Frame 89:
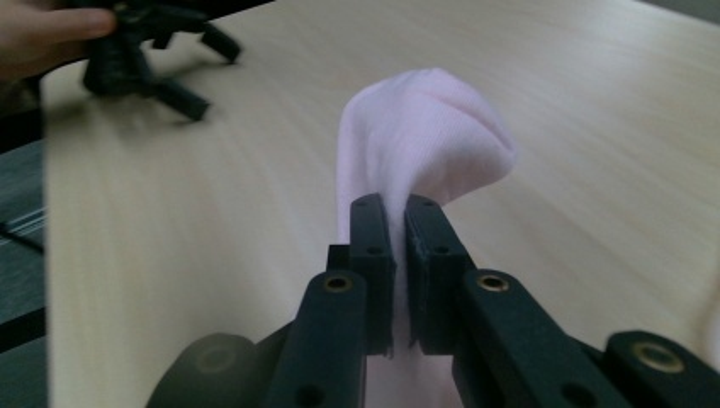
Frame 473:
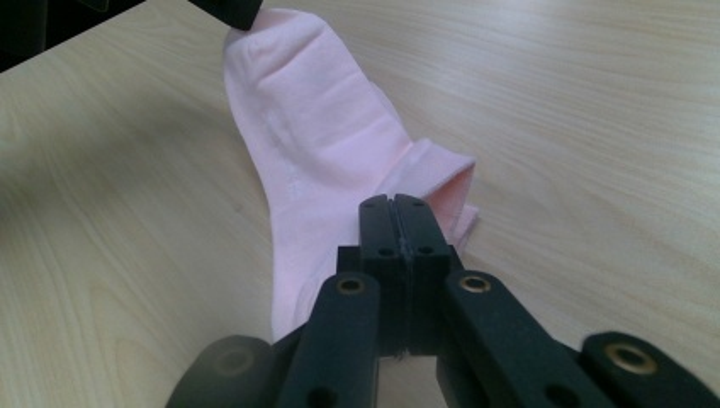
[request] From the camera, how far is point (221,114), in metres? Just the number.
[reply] 0.267
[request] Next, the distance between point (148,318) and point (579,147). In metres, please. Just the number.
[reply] 0.227
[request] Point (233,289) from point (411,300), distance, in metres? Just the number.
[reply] 0.119
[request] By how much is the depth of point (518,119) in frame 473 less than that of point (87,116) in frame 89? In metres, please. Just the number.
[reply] 0.137
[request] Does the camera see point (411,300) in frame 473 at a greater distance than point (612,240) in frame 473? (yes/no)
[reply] no
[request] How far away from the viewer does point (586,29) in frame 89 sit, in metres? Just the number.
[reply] 0.374
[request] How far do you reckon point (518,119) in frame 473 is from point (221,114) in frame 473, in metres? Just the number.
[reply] 0.200
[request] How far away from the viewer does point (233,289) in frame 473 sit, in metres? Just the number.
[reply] 0.173
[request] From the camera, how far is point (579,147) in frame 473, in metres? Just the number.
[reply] 0.187
